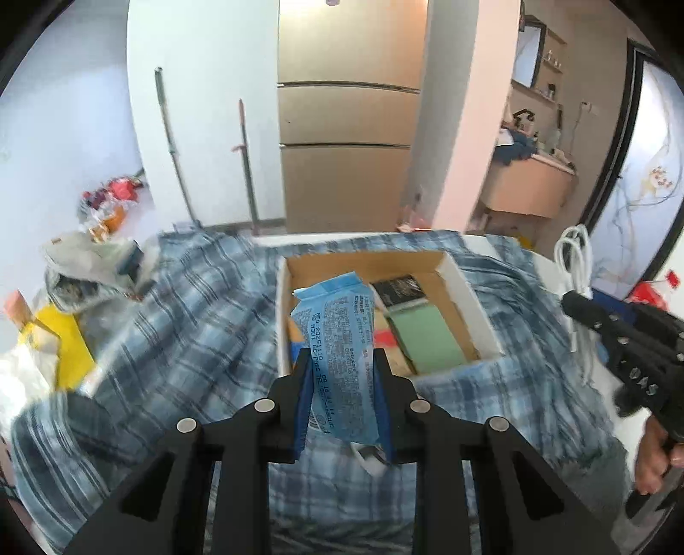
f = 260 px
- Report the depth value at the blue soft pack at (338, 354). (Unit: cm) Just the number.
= 11.9
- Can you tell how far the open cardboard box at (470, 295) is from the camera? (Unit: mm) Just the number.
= 314
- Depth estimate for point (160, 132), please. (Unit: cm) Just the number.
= 104.3
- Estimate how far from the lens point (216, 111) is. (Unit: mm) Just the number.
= 1072
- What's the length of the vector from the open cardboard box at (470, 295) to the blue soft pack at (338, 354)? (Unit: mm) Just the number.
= 260
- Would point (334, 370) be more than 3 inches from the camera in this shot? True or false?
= true
